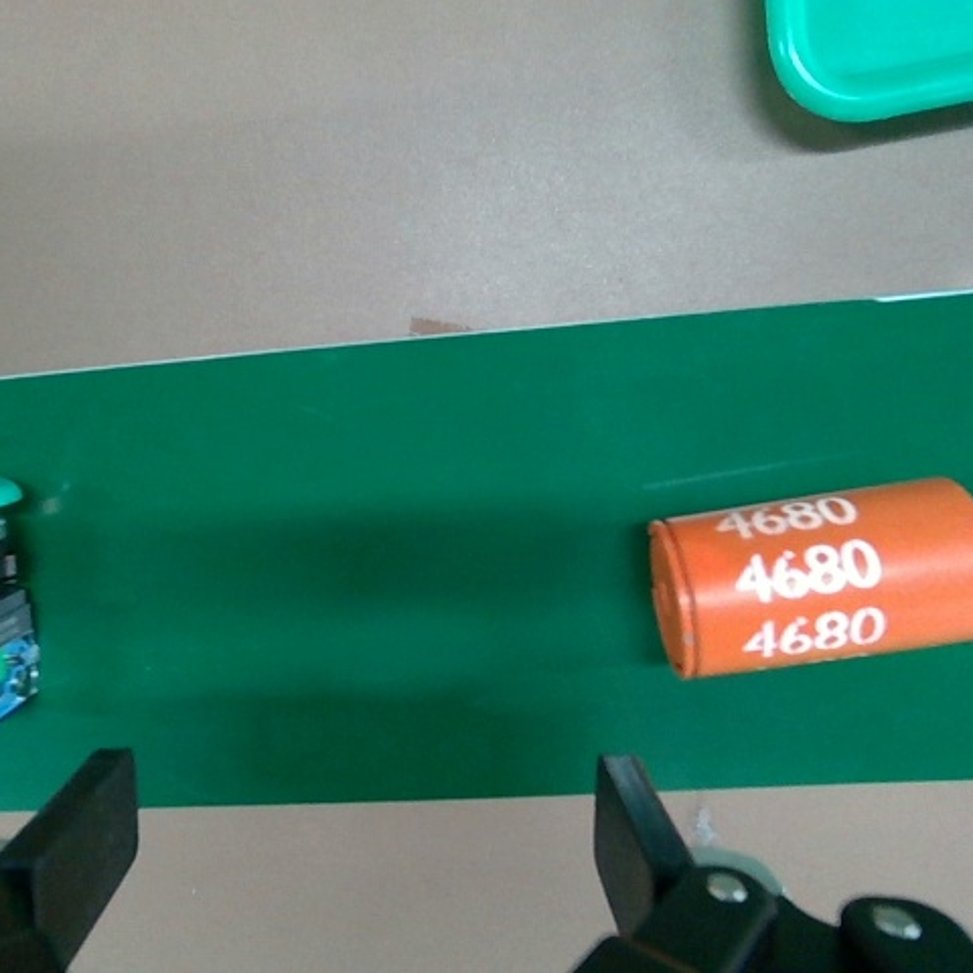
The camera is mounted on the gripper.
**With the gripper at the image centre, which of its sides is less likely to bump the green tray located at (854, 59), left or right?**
left

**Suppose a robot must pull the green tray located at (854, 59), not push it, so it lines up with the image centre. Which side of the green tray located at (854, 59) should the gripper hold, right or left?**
left

